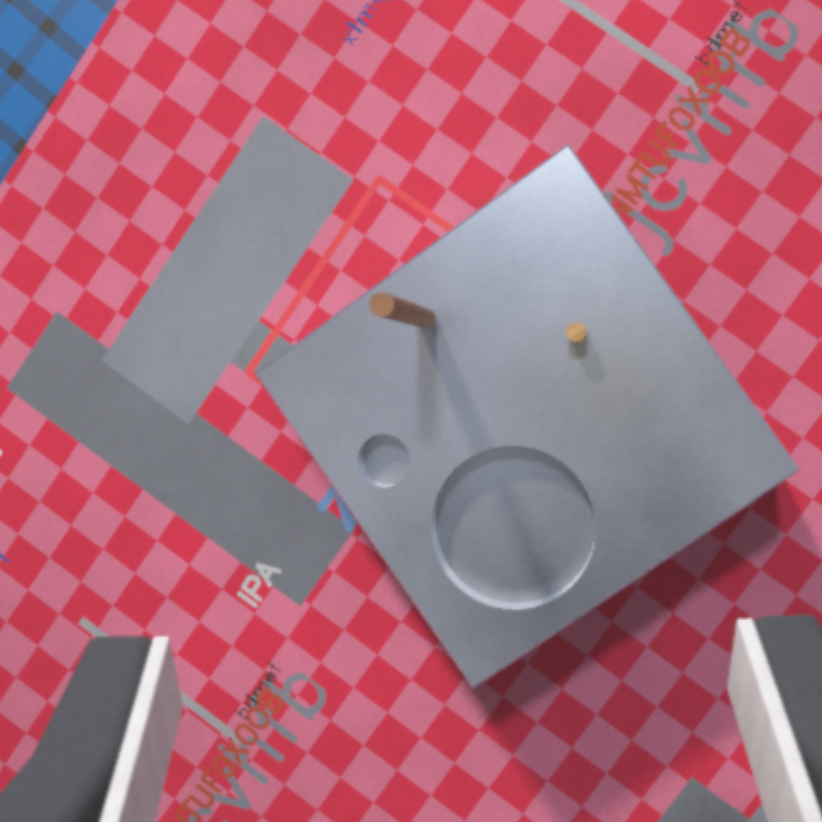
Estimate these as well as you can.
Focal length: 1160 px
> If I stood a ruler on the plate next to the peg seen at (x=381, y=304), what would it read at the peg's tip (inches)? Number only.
2
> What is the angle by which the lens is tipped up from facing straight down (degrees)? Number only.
10
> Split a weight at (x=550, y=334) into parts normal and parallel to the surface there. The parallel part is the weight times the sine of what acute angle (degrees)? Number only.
0
